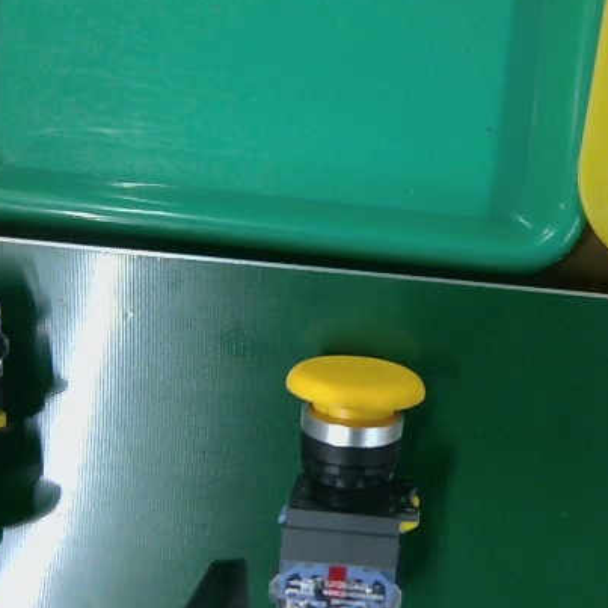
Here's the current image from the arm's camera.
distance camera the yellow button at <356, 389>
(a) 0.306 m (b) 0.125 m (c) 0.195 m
c
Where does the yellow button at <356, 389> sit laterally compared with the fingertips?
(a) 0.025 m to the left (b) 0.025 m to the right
a
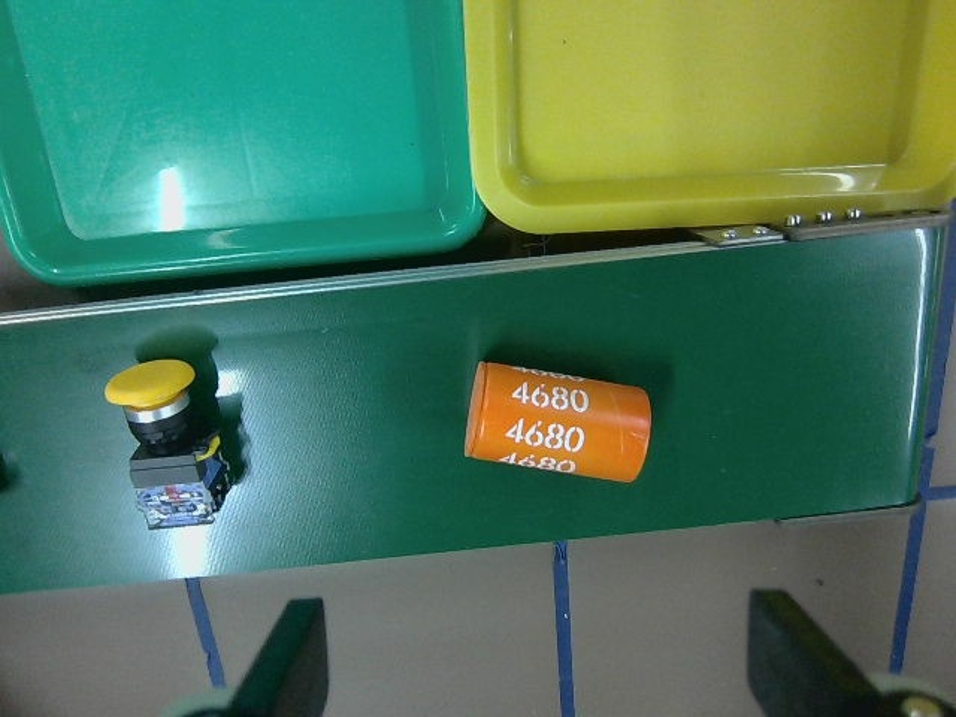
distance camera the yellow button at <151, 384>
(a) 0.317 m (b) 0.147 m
a
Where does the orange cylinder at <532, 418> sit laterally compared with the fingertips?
0.011 m to the right
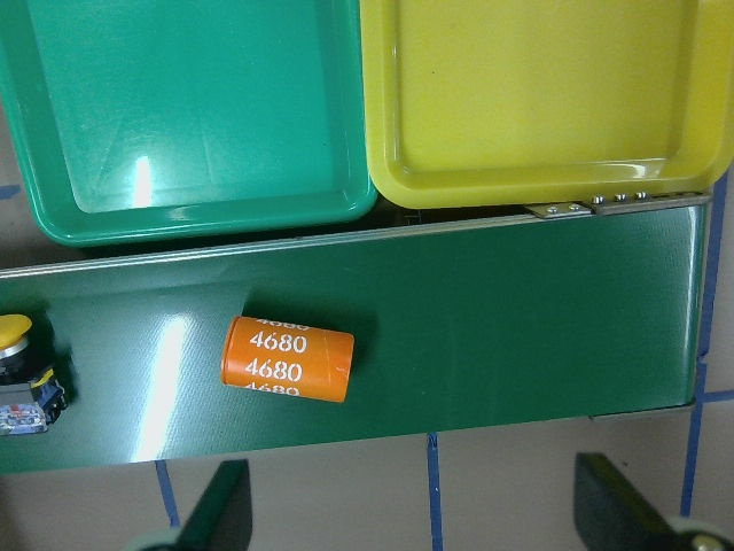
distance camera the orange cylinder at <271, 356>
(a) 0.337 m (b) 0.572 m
a
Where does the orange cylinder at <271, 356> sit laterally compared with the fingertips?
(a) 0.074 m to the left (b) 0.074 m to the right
a
